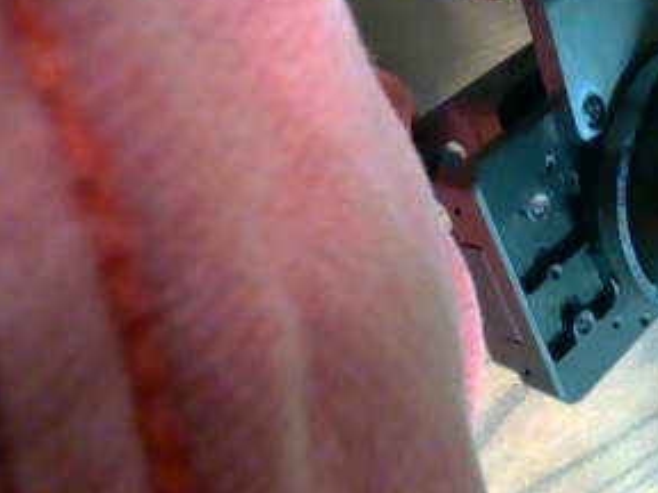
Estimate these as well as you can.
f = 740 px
Give me the range from the camera to the surface at [469, 204]. [m]
0.148
What is the distance between the camera and the surface at [414, 94]? [m]
0.258
The surface at [551, 192] — depth? [m]
0.155
